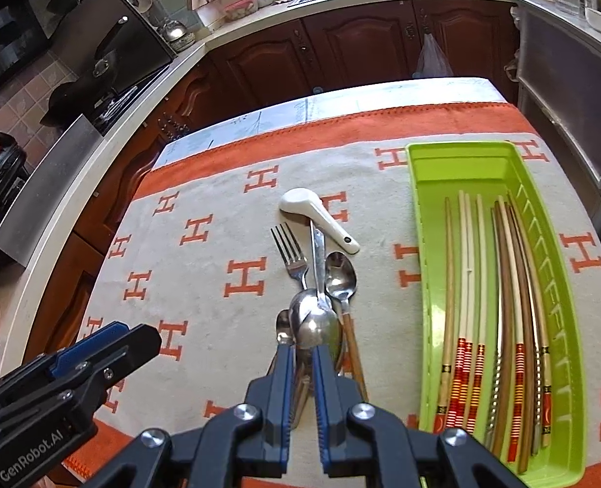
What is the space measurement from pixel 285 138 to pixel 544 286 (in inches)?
15.20

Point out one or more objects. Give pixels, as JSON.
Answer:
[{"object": "tray", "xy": [561, 281]}]

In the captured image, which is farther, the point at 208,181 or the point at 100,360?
the point at 208,181

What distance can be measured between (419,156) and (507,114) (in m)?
0.209

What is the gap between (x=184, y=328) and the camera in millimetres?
296

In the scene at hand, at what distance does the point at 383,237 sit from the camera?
279mm

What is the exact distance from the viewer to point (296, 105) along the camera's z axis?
1.645 ft

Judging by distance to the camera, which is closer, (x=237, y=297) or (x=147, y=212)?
(x=237, y=297)

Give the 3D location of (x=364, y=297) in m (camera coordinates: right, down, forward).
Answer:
(0.055, 0.046, 0.251)

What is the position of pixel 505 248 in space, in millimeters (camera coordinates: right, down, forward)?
(182, -1, 222)

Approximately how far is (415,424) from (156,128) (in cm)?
81.1

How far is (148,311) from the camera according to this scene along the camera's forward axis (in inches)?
12.93

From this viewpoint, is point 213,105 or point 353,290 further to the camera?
point 213,105

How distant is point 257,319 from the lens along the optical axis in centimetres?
27.3

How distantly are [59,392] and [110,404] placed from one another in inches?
10.69

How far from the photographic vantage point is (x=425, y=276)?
19.8cm

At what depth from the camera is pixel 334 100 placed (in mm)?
471

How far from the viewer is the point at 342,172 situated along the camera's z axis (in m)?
0.350
